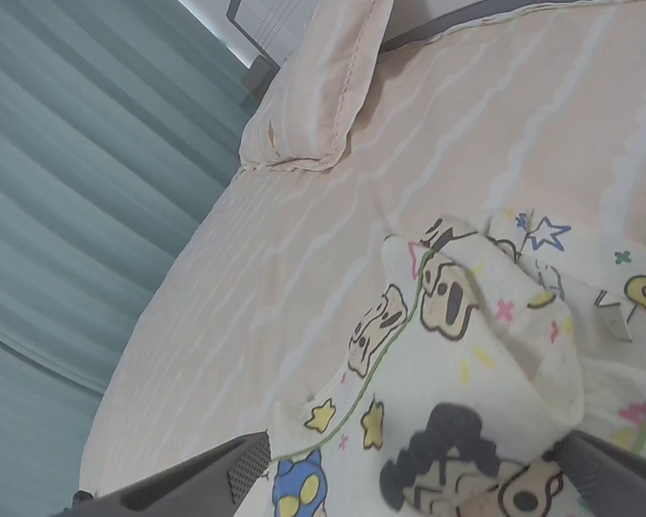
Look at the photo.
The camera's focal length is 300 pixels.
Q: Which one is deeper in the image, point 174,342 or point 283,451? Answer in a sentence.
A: Point 174,342, it's more distant.
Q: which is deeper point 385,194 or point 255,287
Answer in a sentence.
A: Point 255,287 sits farther back.
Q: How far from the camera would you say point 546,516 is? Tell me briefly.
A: 5.4 centimeters, roughly.
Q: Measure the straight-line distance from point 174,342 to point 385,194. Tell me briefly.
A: Roughly 48.1 centimeters in a straight line.
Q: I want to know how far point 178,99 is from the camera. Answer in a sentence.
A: It's 134.0 centimeters away.
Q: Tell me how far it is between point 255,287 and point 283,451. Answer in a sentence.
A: My estimate is 23.1 centimeters.
